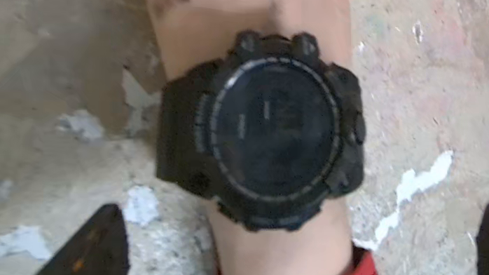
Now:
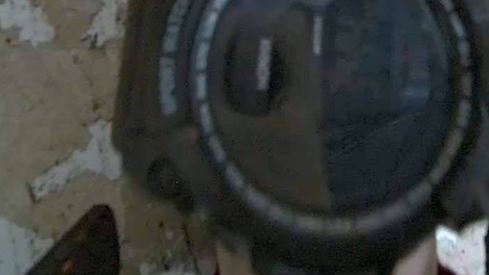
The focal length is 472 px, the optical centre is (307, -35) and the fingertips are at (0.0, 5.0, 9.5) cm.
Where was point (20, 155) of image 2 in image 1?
[85, 214]
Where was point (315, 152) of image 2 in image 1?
[269, 165]
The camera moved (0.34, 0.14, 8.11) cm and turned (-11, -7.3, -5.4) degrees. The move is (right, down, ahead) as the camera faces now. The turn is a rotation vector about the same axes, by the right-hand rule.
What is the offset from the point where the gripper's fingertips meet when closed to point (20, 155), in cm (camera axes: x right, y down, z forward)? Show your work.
Match in image 1: (85, 214)
Lens distortion: small
With the camera's turn undone = (85, 214) rotated by (11, 7.3, 5.4) degrees = (152, 83)
Parallax in x = 152 - 20 = 132 px
Pixels from centre = 152 - 307 = -155 px
Depth = (focal length * move right - pixels from centre * move ahead) / parallax = (472 * 0.34 - (-155) * 8.11) / 132 = (160.48 - (-1257.05)) / 132 = 1417.53 / 132 = 10.7 cm
Right of the camera ~ -6.5 cm
Down from the camera ~ 4.1 cm
Offset = (right, down, depth) - fingertips = (-6.5, 4.1, 10.7) - (0.0, 5.0, 9.5) = (-6.5, -0.9, 1.2) cm
Would the fingertips close on that exact spot? no
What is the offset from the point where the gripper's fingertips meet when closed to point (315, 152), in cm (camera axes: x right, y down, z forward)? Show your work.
Match in image 1: (269, 165)
Lens distortion: small, but non-square pixels can throw off triangulation
Estimated depth ~ 6.8 cm
Right of the camera ~ 0.1 cm
Down from the camera ~ 2.5 cm
Offset = (right, down, depth) - fingertips = (0.1, 2.5, 6.8) - (0.0, 5.0, 9.5) = (0.1, -2.5, -2.7) cm
Would the fingertips close on that exact spot? no
